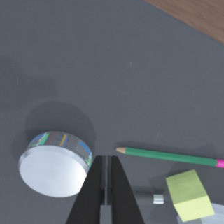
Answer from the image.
<question>Where along the depth axis is the can at <55, 164>, counting from the camera (mm)? No need to be exact. Return JSON.</question>
<answer>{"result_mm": 188}</answer>
<question>Work out how far the plug at <148, 198> is from the camera's viewpoint. Give it in mm. No need to be exact. Return JSON.</question>
<answer>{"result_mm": 248}</answer>
<question>Can you tell how far pixel <155, 46> is from the camera (mm)? No need to be exact. Return JSON.</question>
<answer>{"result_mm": 162}</answer>
